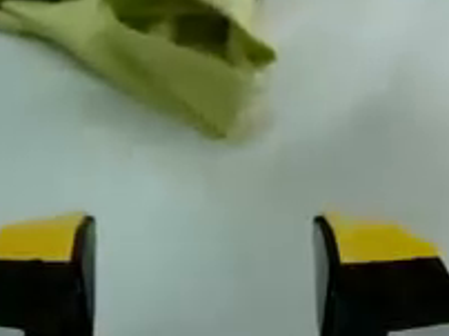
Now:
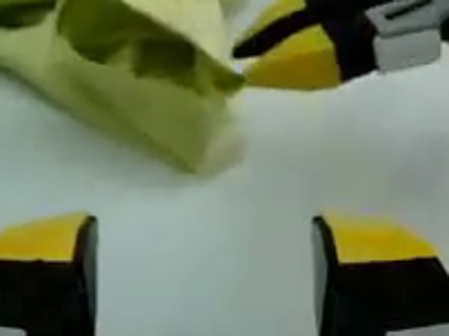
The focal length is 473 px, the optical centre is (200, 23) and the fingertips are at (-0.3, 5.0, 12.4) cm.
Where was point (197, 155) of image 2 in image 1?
[227, 120]
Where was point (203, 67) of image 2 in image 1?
[236, 41]
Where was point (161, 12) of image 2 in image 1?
out of view
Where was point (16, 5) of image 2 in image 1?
out of view
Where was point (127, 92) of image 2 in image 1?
[165, 60]
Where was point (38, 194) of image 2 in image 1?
[73, 161]
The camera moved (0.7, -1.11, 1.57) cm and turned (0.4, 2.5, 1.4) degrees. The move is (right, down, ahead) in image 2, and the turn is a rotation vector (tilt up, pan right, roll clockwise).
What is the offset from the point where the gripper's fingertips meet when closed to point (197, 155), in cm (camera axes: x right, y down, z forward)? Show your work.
Match in image 1: (227, 120)
Lens distortion: small
Without the rotation = (227, 120) rotated by (-0.4, -2.5, -1.4) degrees = (209, 123)
Shift in y = 123 - 155 = -32 px
Pixels from centre = 123 - 23 = 100 px
Depth = (focal length * move down - pixels from centre * move ahead) / shift = (473 * (-1.11) - 100 * 1.57) / (-32) = (-525.03 - 157) / (-32) = -682.03 / (-32) = 21.3 cm
Right of the camera ~ -0.1 cm
Down from the camera ~ 6.1 cm
From the fingertips = (right, down, depth) - fingertips = (-0.1, 6.1, 21.3) - (-0.3, 5.0, 12.4) = (0.2, 1.1, 8.9) cm
Is that point where the fingertips would close? no
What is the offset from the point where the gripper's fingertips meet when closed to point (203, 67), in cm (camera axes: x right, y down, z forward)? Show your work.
Match in image 1: (236, 41)
Lens distortion: small
Without the rotation = (236, 41) rotated by (-0.4, -2.5, -1.4) degrees = (216, 44)
Shift in y = 44 - 67 = -23 px
Pixels from centre = 44 - 23 = 21 px
Depth = (focal length * move down - pixels from centre * move ahead) / shift = (473 * (-1.11) - 21 * 1.57) / (-23) = (-525.03 - 32.97) / (-23) = -558 / (-23) = 24.3 cm
Right of the camera = (x - centre x) * depth / focal length = (203 - 200) * 24.3 / 473 = 0.2 cm
Down from the camera = (y - centre y) * depth / focal length = (67 - 23) * 24.3 / 473 = 2.3 cm
From the fingertips = (right, down, depth) - fingertips = (0.2, 2.3, 24.3) - (-0.3, 5.0, 12.4) = (0.5, -2.7, 11.9) cm
Is that point where the fingertips would close? no
